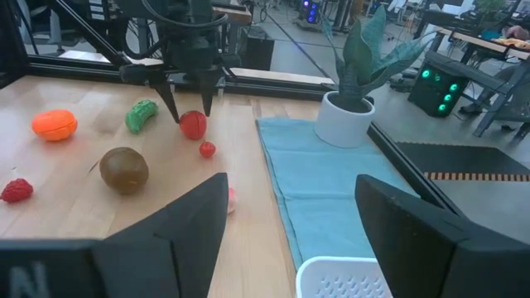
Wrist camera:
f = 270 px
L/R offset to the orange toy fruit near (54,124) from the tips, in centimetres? Left: 30.8 cm
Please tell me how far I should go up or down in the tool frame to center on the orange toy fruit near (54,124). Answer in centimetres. Down: 4.7 cm
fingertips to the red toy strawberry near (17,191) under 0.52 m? Yes
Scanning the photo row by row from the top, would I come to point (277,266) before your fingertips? No
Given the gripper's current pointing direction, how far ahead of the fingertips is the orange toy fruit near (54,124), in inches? Around 10.6 in
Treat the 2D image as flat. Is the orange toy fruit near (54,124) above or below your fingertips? Above
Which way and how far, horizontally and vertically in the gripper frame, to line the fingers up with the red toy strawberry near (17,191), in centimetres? Left: 28.2 cm; down: 9.4 cm
